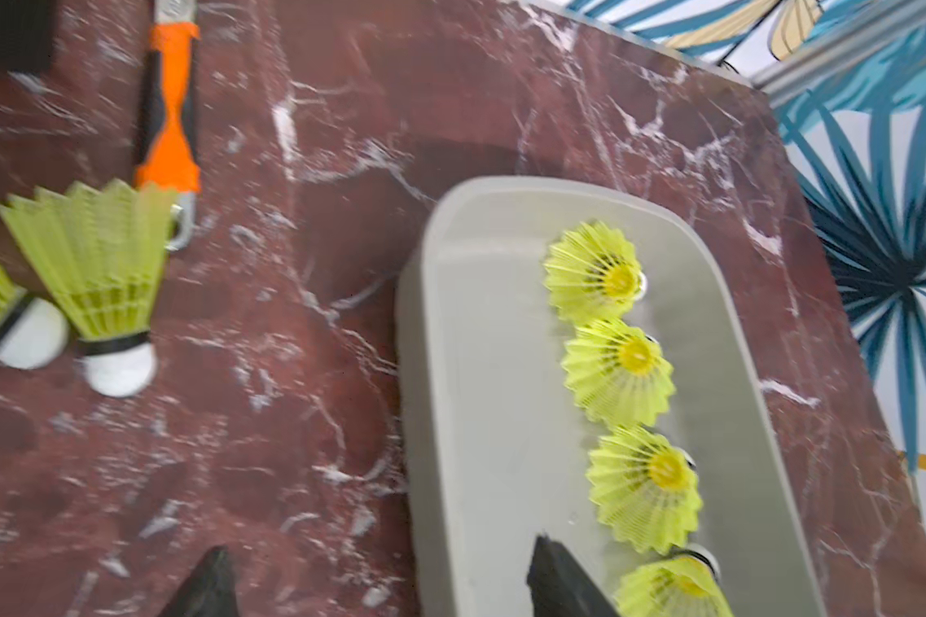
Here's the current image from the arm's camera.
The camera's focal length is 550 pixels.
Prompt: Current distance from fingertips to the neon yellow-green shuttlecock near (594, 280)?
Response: approximately 31.2 cm

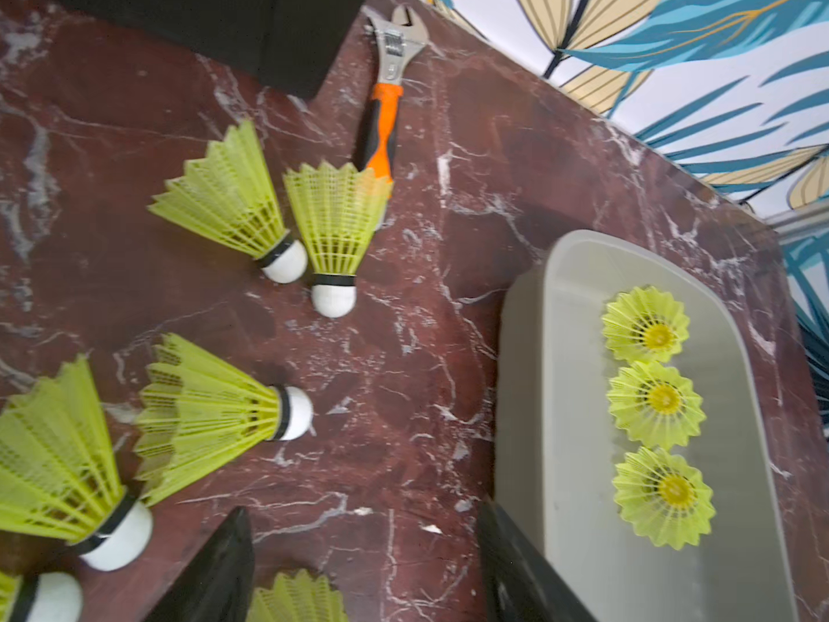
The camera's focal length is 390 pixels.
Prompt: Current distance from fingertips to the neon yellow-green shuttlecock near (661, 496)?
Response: approximately 33.5 cm

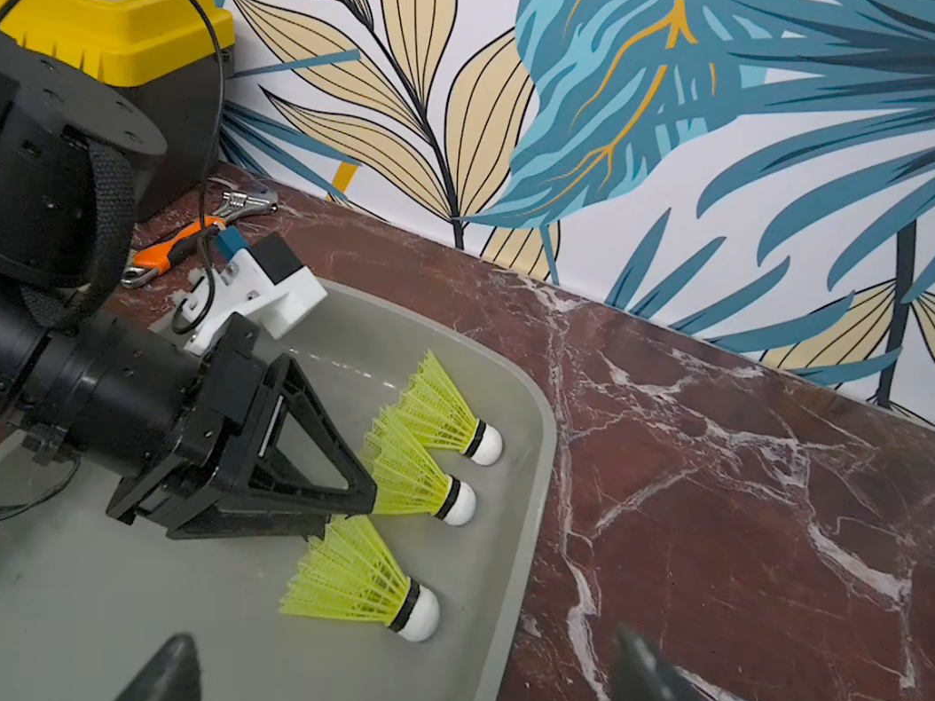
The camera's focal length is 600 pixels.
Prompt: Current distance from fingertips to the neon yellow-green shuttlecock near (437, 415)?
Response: approximately 30.0 cm

